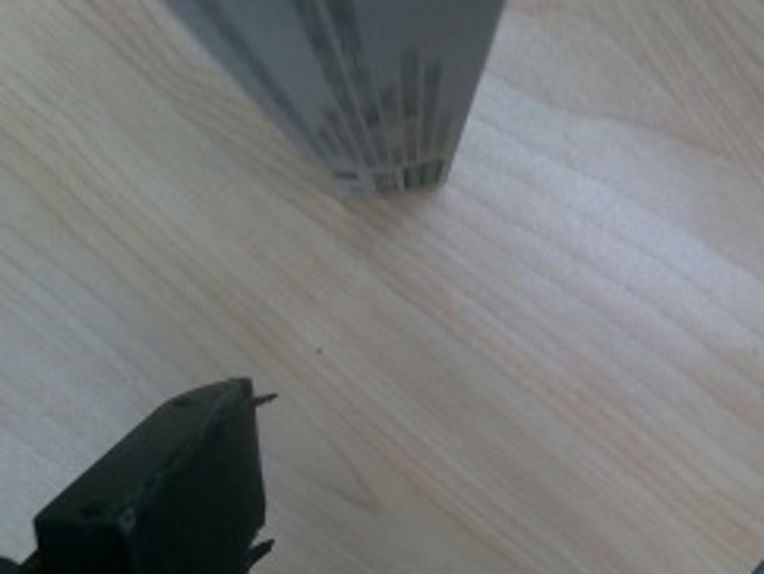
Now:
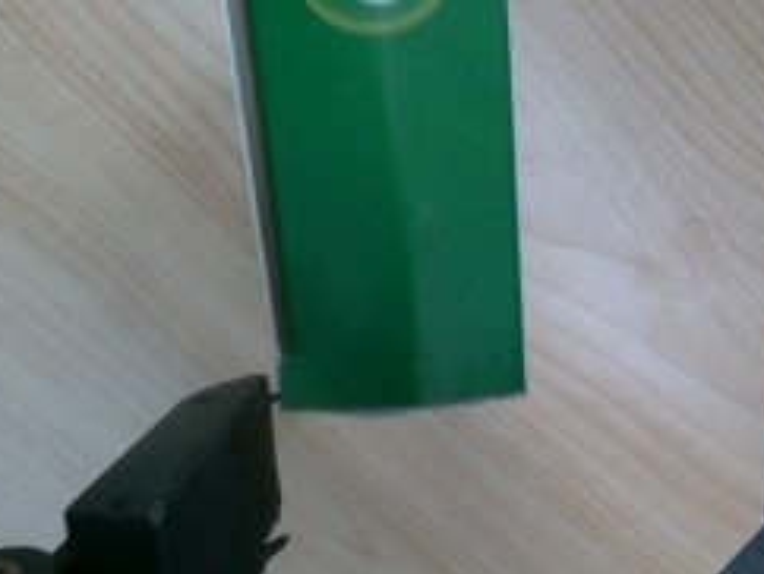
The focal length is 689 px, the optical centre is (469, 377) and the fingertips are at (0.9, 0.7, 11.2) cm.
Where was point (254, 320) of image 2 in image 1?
[218, 218]
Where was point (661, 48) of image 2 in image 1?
out of view
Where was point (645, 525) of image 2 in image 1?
[704, 462]
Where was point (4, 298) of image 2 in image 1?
out of view
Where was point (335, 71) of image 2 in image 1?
out of view
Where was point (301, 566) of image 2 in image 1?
[290, 524]
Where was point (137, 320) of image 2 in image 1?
[77, 220]
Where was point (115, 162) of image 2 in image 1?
[42, 27]
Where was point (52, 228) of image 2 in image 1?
out of view
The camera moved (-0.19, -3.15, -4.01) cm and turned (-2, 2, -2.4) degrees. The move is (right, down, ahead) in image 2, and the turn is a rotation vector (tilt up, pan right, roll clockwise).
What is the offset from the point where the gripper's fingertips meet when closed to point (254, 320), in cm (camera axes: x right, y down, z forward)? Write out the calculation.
Match in image 1: (218, 218)
Lens distortion: small
Without the rotation = (218, 218) rotated by (2, -2, 2.4) degrees = (196, 179)
Shift in y = 179 - 320 = -141 px
Pixels from centre = 179 - 377 = -198 px
Depth = (focal length × move down - pixels from centre × move ahead) / shift = (689 × (-3.15) - (-198) × (-4.01)) / (-141) = (-2170.35 - 793.98) / (-141) = -2964.33 / (-141) = 21.0 cm
Right of the camera = (x - centre x) × depth / focal length = (254 - 469) × 21.0 / 689 = -6.6 cm
Down from the camera = (y - centre y) × depth / focal length = (320 - 377) × 21.0 / 689 = -1.7 cm
From the fingertips = (right, down, depth) - fingertips = (-6.6, -1.7, 21.0) - (0.9, 0.7, 11.2) = (-7.5, -2.4, 9.8) cm
Between the fingers? no
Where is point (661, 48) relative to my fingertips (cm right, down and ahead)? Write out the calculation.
Match in image 1: out of view, so can't triangulate
Depth by eye ≈ 20.9 cm
Right of the camera = (x - centre x) × depth / focal length = (661 - 469) × 20.9 / 689 = 5.8 cm
Down from the camera = (y - centre y) × depth / focal length = (48 - 377) × 20.9 / 689 = -10.0 cm
From the fingertips = (right, down, depth) - fingertips = (5.8, -10.0, 20.9) - (0.9, 0.7, 11.2) = (4.9, -10.7, 9.7) cm
Between the fingers? no
